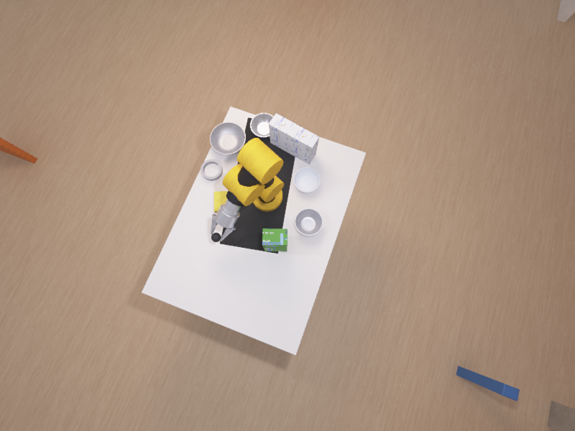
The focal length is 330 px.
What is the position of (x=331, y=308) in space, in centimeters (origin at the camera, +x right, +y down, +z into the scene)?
(28.0, 58.9, 207.1)

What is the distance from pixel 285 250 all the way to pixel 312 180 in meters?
0.354

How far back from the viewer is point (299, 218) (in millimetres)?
1459

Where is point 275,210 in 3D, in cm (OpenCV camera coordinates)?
(-5.4, -2.1, 148.6)

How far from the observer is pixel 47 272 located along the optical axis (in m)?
2.125

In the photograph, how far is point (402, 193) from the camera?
2263 mm

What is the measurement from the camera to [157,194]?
7.413 ft

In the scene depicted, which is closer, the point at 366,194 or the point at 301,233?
the point at 301,233

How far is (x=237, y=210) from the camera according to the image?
126.1 cm

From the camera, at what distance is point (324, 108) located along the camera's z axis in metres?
2.429

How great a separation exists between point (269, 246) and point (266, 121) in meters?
0.652

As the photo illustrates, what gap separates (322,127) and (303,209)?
3.764 ft

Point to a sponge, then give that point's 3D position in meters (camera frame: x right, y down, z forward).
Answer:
[219,200], at (-0.305, -0.069, 1.470)

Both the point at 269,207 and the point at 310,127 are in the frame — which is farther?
the point at 310,127

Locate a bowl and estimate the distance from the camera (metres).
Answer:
(261, 124), 1.590 metres

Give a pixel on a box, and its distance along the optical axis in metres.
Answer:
(274, 239), 1.278 metres

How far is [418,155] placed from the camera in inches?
91.92

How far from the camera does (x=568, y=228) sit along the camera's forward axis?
2.204m

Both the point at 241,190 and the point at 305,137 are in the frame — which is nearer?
the point at 241,190

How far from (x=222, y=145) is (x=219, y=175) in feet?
0.524
